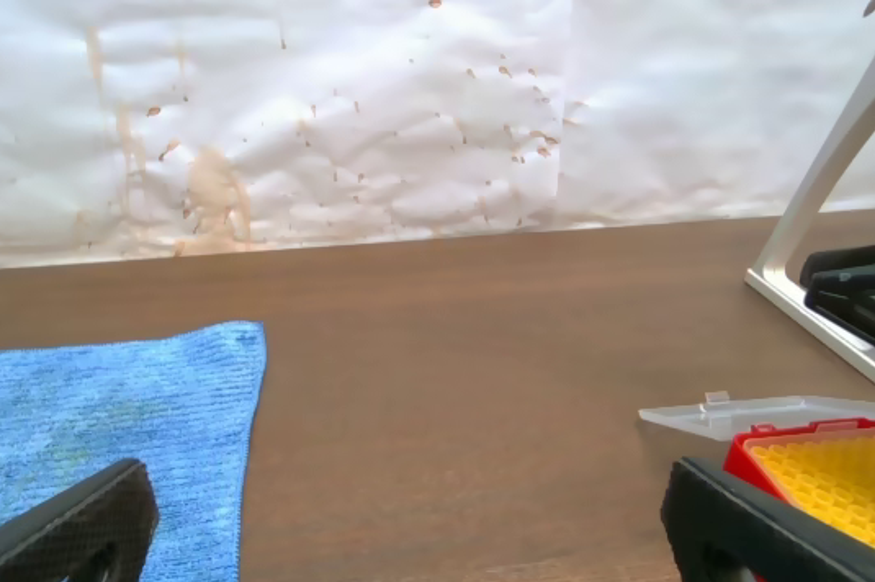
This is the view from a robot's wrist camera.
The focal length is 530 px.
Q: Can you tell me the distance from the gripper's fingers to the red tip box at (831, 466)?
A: approx. 25.5 cm
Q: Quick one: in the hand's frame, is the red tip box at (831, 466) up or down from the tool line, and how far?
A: down: 10.6 cm
